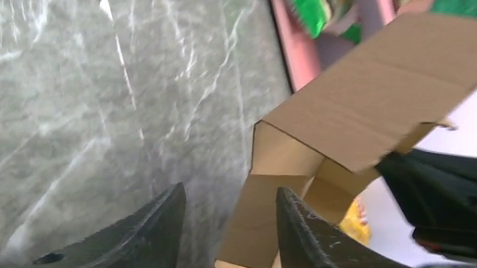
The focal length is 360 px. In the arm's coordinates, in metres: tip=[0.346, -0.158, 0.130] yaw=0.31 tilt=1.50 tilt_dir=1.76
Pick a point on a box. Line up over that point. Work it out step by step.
Box: pixel (320, 146)
Spot straight below the gripper: (51, 237)
Error right in the image ≈ -0.011 m (as if seen from straight overhead; perspective puts the point's pixel right of the landing spot)
Error up in the image ≈ 0.004 m
Image right, in the arm's axes = (cos(yaw), sin(yaw)) = (cos(0.31), sin(0.31)) = (0.952, 0.305)
Image up, in the arm's axes = (-sin(yaw), cos(yaw)) = (-0.305, 0.952)
Move = error right × image right + error up × image up = -0.011 × (0.952, 0.305) + 0.004 × (-0.305, 0.952) = (-0.012, 0.000) m
Goal = tip + move = (0.346, -0.158) + (-0.012, 0.000) = (0.334, -0.158) m
Length of the move = √((-0.012)² + 0.000²) = 0.012 m
Lined up already (within 0.02 m)? 0.012 < 0.02, so yes
